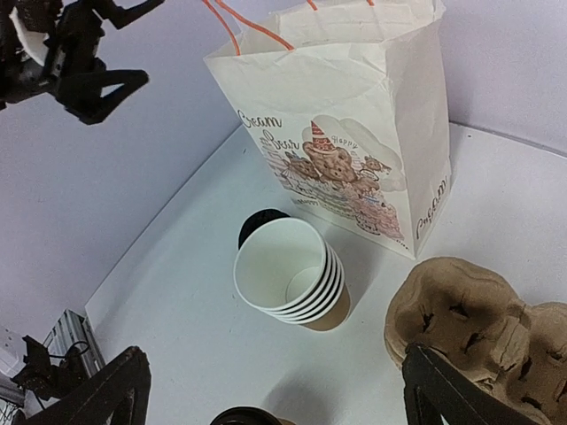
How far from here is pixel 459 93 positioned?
40.3cm

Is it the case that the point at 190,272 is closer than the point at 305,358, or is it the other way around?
the point at 305,358

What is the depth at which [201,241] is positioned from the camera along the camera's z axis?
1.753 ft

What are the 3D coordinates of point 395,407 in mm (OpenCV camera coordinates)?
(124, 204, 258)

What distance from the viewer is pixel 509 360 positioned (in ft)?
0.529

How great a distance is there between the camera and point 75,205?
0.520 m

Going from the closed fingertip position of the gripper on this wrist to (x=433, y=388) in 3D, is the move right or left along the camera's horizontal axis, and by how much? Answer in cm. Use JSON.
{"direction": "right", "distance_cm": 4.7}

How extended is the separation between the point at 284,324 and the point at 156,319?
241mm

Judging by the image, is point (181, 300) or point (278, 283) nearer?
point (278, 283)

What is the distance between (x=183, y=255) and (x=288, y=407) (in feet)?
1.080

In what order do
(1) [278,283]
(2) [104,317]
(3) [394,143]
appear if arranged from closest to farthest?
(3) [394,143] < (1) [278,283] < (2) [104,317]

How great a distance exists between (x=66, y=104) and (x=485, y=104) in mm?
542

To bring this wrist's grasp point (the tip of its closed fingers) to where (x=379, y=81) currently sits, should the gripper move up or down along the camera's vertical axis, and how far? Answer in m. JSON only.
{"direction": "up", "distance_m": 0.140}

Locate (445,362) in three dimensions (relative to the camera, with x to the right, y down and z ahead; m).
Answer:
(0.051, 0.045, 0.075)

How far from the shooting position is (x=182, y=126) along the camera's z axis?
2.045ft

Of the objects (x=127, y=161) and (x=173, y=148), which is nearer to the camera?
(x=127, y=161)

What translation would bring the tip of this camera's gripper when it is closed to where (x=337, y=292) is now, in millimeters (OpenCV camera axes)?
(56, 22, 180)

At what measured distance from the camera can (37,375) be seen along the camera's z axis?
1.078ft

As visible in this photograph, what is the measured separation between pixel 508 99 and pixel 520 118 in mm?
38

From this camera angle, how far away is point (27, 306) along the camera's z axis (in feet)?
1.615

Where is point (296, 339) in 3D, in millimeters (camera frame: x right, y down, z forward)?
(24, 157, 356)

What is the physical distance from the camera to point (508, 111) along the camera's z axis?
0.357 meters

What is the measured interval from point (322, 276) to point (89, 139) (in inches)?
20.22

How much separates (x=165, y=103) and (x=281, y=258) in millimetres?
454

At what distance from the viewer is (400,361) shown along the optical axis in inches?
8.56

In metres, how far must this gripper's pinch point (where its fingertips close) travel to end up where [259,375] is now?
0.296

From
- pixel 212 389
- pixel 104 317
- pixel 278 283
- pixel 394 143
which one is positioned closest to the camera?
pixel 394 143
